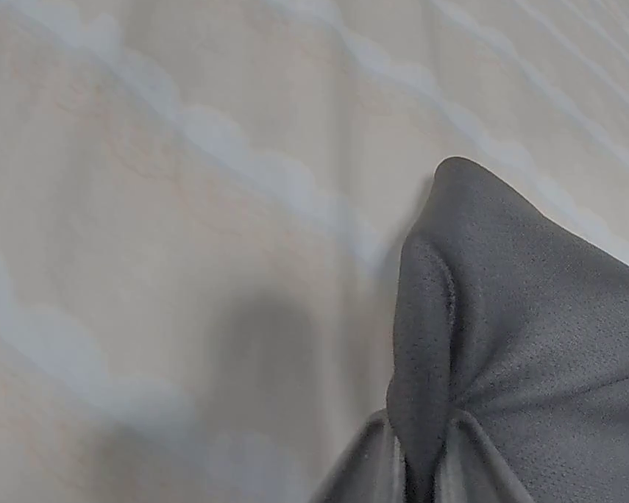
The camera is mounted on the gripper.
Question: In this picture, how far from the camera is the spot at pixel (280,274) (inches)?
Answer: 4.4 inches

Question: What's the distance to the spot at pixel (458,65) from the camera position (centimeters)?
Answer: 16.5 centimeters

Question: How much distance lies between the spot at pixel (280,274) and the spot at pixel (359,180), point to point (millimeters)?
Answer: 43 millimeters

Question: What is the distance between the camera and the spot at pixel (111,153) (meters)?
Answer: 0.109 meters

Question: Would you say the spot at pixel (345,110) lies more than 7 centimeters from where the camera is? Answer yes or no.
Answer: Yes

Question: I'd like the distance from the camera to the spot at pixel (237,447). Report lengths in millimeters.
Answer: 93 millimeters

